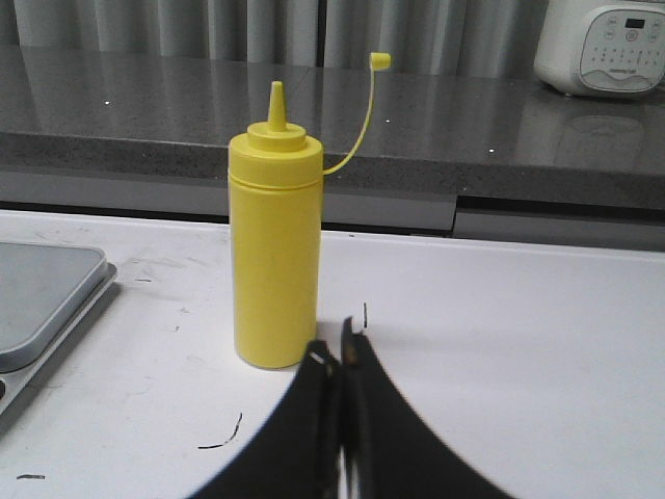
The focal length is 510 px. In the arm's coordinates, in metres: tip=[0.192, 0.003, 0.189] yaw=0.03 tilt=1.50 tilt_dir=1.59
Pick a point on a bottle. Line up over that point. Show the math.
Bottle: at (272, 244)
Going straight down, the gripper lands: below the image
Gap right in the image: about -0.040 m
Gap up in the image: about 0.205 m
Image right, in the arm's axes = (cos(yaw), sin(yaw)) = (cos(0.03), sin(0.03)) = (1.000, 0.030)
Image up, in the arm's axes = (-sin(yaw), cos(yaw)) = (-0.030, 1.000)
Move = gap right * image right + gap up * image up = -0.040 * (1.000, 0.030) + 0.205 * (-0.030, 1.000) = (-0.046, 0.204) m
Goal = tip + move = (0.192, 0.003) + (-0.046, 0.204) = (0.146, 0.207) m
Length of the move = sqrt((-0.046)^2 + 0.204^2) = 0.209 m
Lined up already (within 0.02 m)? 0.209 >= 0.02, so no
